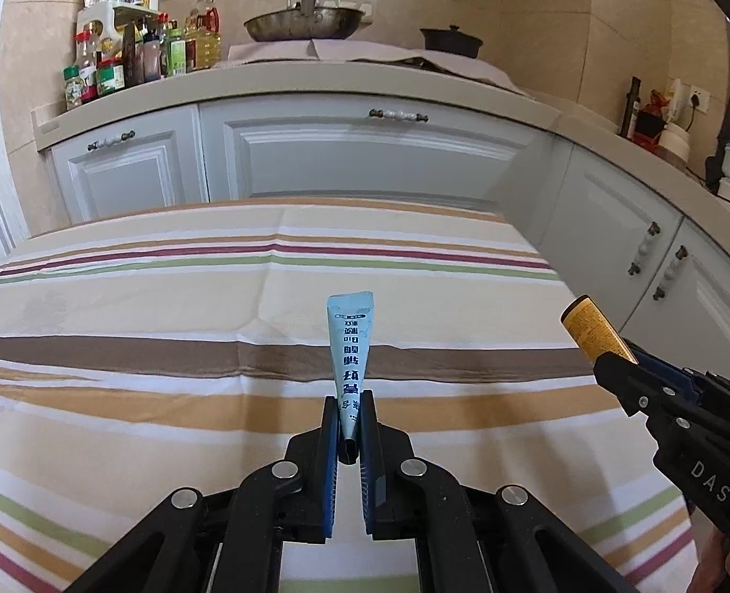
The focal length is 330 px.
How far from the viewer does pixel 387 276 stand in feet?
0.893

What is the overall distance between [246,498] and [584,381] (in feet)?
0.785

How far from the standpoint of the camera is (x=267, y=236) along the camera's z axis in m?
0.307

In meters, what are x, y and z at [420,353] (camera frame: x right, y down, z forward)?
(0.037, 0.037, 0.208)

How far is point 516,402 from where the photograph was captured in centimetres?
18.2

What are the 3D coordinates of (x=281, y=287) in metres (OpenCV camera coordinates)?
(-0.064, -0.008, 0.247)

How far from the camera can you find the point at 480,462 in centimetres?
15.0

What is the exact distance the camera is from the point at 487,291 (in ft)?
0.888

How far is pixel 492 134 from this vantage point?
63.5 centimetres

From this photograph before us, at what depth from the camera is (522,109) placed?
58.4 cm

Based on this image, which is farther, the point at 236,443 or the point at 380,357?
the point at 380,357

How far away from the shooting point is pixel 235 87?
1.572ft

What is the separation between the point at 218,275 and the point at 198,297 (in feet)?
0.105

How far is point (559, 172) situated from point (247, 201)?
0.722 m

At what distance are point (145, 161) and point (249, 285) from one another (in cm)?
53.3

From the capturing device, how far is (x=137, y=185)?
0.546 meters

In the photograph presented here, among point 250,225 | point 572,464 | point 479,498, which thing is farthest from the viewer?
point 250,225

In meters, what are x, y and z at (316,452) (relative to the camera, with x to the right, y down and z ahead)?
(-0.013, 0.043, 0.082)

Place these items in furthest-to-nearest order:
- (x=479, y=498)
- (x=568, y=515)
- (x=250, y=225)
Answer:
1. (x=250, y=225)
2. (x=568, y=515)
3. (x=479, y=498)

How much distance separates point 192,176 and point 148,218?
30.4 cm

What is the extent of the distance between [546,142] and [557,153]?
3.8 cm

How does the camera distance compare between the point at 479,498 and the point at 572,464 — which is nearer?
the point at 479,498
